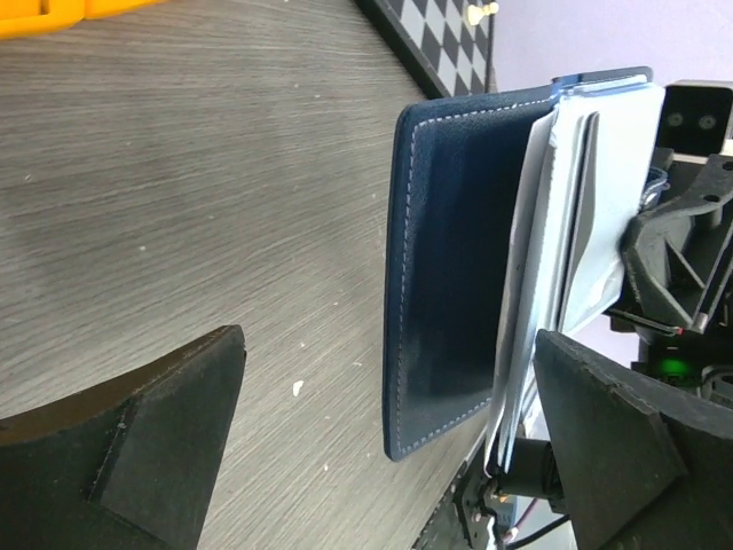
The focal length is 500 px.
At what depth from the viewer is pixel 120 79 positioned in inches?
9.47

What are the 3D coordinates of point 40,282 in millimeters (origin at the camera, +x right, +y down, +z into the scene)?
(-131, 3, 206)

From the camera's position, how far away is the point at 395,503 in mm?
402

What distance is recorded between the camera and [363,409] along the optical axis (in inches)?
14.86

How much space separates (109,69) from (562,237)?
216mm

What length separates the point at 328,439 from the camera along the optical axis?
341 mm

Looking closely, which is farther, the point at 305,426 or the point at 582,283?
the point at 305,426

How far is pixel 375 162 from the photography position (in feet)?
1.36

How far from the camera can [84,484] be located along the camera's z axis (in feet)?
0.24

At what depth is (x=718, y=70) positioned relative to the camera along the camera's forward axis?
0.57 meters

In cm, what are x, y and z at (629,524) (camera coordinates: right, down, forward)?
(4.7, 4.5, 8.5)

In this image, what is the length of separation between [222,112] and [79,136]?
85 mm

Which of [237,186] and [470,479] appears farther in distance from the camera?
[470,479]

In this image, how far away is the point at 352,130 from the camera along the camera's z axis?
1.282ft

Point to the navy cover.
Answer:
(450, 275)

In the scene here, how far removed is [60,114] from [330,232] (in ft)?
0.60

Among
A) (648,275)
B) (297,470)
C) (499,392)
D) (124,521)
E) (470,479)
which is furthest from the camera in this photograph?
(470,479)

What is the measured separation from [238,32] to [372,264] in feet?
0.62
